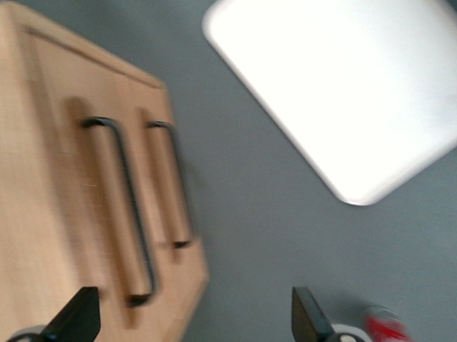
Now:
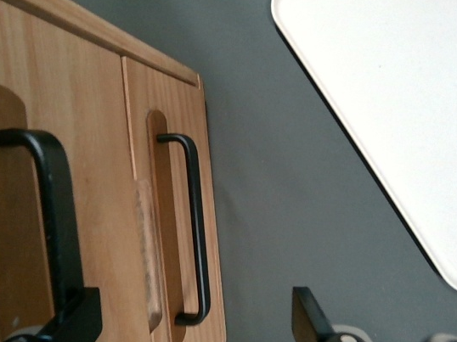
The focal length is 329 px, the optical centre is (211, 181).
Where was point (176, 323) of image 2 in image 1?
[176, 248]
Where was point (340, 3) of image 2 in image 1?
[252, 23]
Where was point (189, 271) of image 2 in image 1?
[177, 217]
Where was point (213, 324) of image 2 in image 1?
[199, 260]
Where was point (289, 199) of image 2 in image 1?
[238, 162]
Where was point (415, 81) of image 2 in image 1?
[307, 70]
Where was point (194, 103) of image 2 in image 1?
[161, 102]
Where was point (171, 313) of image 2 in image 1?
[172, 242]
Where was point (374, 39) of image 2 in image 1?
[278, 45]
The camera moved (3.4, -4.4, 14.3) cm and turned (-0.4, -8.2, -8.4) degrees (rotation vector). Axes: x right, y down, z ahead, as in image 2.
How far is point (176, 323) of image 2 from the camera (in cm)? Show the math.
Match in image 1: (176, 248)
Lens distortion: small
Corrected for the turn = (176, 248) rotated by (0.4, 8.2, 8.4) degrees = (214, 243)
Disparity in y = 243 − 323 = -80 px
Pixels from centre = 243 − 181 = 62 px
Depth = (focal length × move down − pixels from centre × move ahead) / disparity = (329 × (-4.4) − 62 × 14.3) / (-80) = (-1447.6 − 886.6) / (-80) = -2334.2 / (-80) = 29.2 cm
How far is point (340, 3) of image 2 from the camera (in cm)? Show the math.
Match in image 1: (252, 23)
Lens distortion: small
Corrected for the turn = (252, 23) rotated by (0.4, 8.2, 8.4) degrees = (325, 26)
Disparity in y = 26 − 3 = 23 px
Pixels from centre = 26 − 181 = -155 px
Depth = (focal length × move down − pixels from centre × move ahead) / disparity = (329 × (-4.4) − (-155) × 14.3) / 23 = (-1447.6 − (-2216.5)) / 23 = 768.9 / 23 = 33.4 cm
